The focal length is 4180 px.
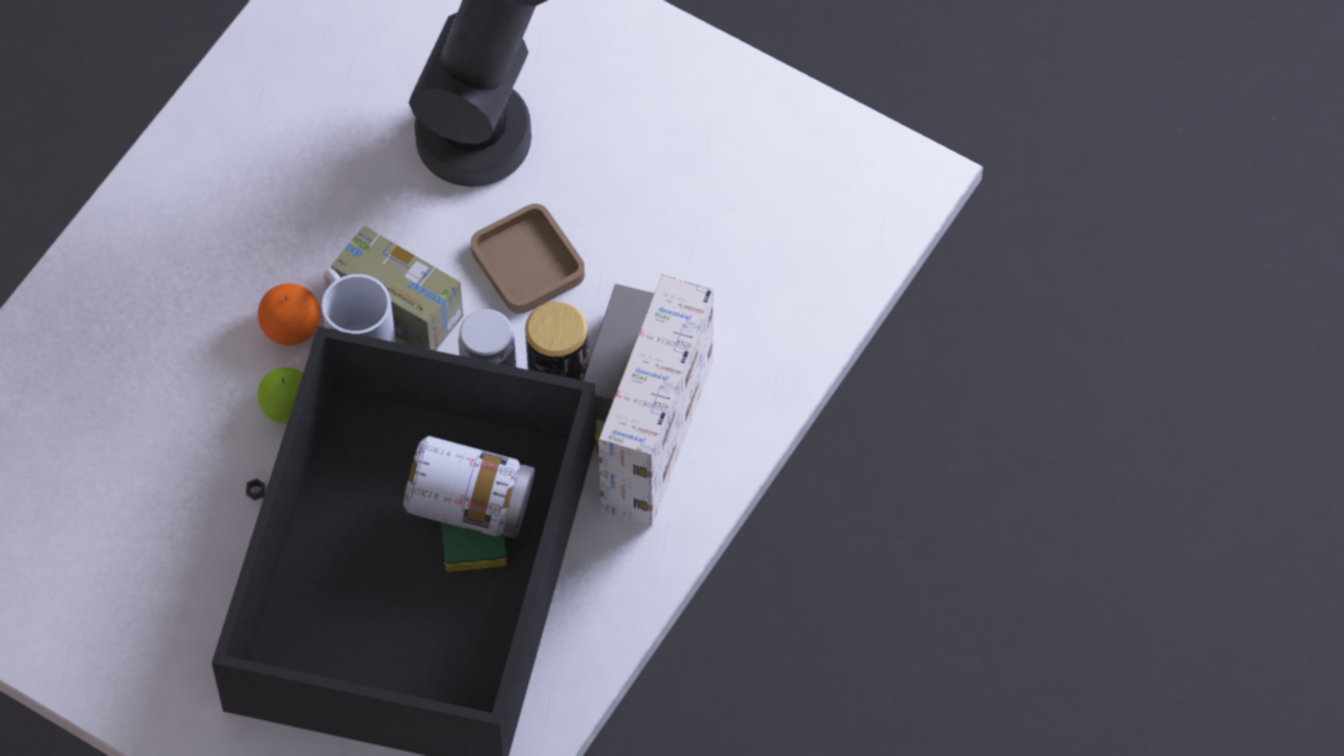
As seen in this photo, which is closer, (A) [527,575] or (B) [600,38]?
(A) [527,575]

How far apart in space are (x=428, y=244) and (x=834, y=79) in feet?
4.286

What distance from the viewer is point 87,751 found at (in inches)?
208.07

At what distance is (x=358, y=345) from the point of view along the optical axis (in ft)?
14.418

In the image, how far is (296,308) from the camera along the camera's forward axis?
14.698 ft

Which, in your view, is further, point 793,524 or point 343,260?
point 793,524

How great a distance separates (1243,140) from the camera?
5.720 metres

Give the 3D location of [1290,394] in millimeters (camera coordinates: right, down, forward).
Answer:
(818, 22, 5529)

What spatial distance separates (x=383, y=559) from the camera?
4.399 m

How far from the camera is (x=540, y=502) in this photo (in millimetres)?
4432

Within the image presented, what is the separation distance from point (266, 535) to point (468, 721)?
0.301 meters

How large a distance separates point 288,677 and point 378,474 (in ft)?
1.058

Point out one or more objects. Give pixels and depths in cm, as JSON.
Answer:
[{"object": "box", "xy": [656, 399], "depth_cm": 431.0}]

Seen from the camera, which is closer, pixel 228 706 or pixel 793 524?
pixel 228 706

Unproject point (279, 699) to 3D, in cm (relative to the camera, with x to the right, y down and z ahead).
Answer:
(-39.9, 32.8, 425.6)

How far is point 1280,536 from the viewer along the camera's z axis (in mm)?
5428

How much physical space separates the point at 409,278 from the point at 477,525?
1.003 ft

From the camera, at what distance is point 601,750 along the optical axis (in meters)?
5.284
